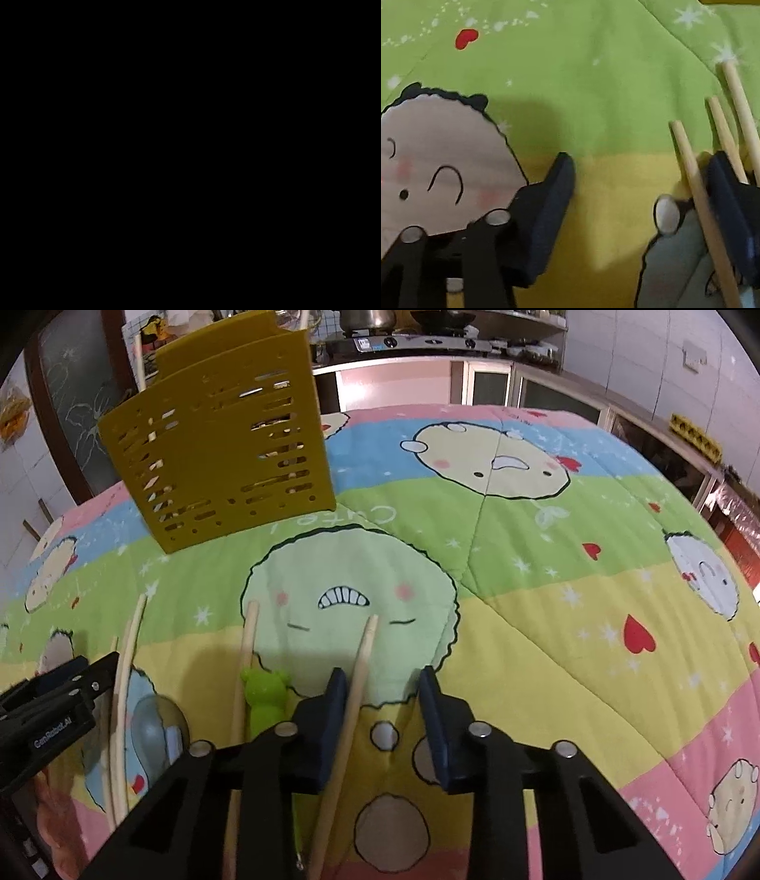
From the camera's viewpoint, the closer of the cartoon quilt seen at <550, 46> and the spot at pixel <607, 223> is the spot at pixel <607, 223>.
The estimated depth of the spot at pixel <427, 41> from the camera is 0.158 m.
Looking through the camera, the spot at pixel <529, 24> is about 0.152 m away.
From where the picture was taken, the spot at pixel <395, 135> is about 0.140 m away.
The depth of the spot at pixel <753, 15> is 0.139 m.
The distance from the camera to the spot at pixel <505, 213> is 0.088 m.
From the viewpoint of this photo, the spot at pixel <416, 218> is 0.124 m away.
